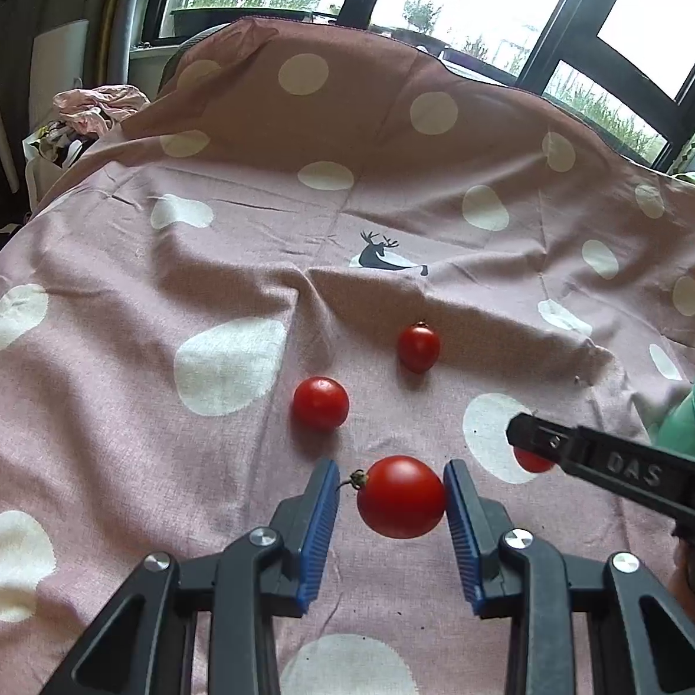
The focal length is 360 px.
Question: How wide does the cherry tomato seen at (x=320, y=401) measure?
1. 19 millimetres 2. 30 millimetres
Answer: 2

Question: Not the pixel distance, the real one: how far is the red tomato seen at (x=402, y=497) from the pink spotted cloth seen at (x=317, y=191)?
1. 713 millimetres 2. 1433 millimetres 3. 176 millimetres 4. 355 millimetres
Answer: 4

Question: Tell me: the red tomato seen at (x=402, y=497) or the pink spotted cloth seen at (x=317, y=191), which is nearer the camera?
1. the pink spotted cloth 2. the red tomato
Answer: 2

